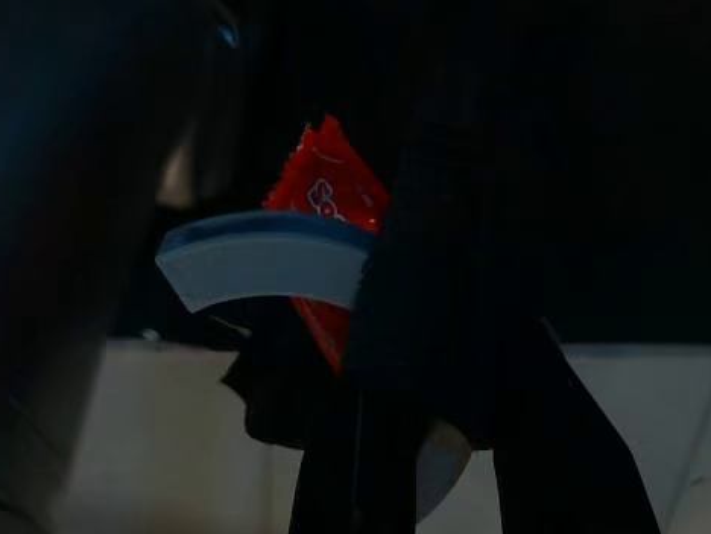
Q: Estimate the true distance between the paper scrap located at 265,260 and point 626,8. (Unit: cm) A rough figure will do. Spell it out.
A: Thirty-nine centimetres.
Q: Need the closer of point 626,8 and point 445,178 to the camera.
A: Point 445,178.
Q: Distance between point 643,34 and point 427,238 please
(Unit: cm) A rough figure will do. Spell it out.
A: Thirty-nine centimetres.
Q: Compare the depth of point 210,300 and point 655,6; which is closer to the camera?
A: Point 210,300.
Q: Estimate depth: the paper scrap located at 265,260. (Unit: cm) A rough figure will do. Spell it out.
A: Eleven centimetres.
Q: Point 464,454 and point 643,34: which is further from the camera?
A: Point 643,34.
